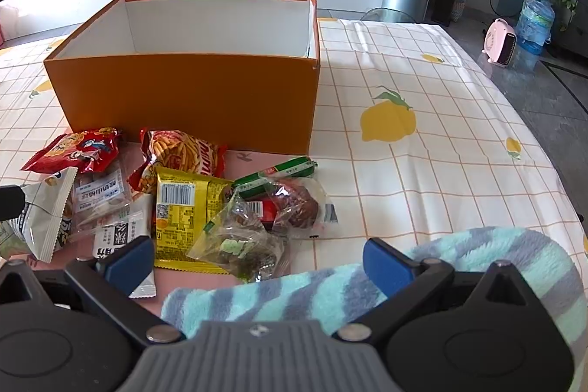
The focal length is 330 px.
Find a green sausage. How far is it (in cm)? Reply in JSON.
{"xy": [277, 171], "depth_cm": 30.8}
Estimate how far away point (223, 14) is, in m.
0.445
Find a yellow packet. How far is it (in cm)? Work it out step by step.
Location: (182, 213)
Edges: (189, 271), (193, 173)
Apparent size = sqrt((193 - 189)^2 + (271 - 173)^2) = 98 px
Real size: about 8.4 cm
Distance from the camera = focal length * real size / apparent size = 330 * 8.4 / 98 = 28.3 cm
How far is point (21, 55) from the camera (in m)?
0.561
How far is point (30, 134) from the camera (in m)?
0.379
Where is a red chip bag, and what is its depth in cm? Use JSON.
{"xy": [179, 153], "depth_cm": 28.7}
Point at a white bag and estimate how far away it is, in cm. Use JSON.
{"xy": [40, 218], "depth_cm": 22.1}
